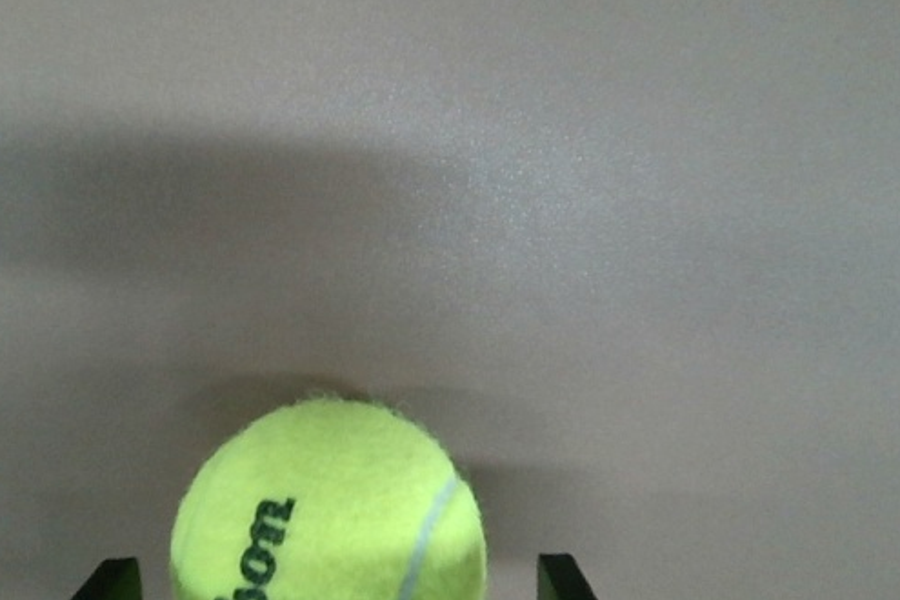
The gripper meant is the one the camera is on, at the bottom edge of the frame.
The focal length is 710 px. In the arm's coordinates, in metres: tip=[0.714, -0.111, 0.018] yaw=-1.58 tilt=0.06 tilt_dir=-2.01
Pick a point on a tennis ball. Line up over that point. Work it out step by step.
Tennis ball: pixel (331, 550)
Where the gripper would land: (339, 571)
Offset right in the picture: about -0.001 m
Offset up in the picture: about 0.021 m
Picture right, in the arm's axes = (cos(yaw), sin(yaw)) = (cos(-1.58), sin(-1.58)) = (-0.009, -1.000)
Picture up, in the arm's axes = (-sin(yaw), cos(yaw)) = (1.000, -0.009)
Move = offset right * picture right + offset up * picture up = -0.001 * (-0.009, -1.000) + 0.021 * (1.000, -0.009) = (0.021, 0.001) m
Goal = tip + move = (0.714, -0.111) + (0.021, 0.001) = (0.735, -0.110) m
Distance to move = sqrt(0.021^2 + 0.001^2) = 0.021 m
Lined up before the move (within 0.02 m)? 0.021 >= 0.02, so no
